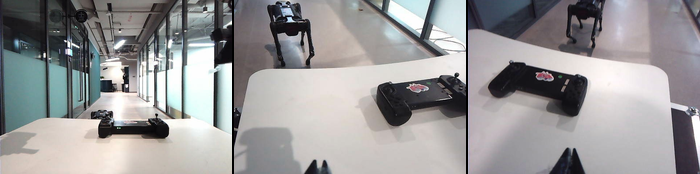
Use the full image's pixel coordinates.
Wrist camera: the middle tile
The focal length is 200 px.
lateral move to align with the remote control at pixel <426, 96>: right: 20.6cm
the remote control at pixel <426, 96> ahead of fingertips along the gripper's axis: 32.3cm
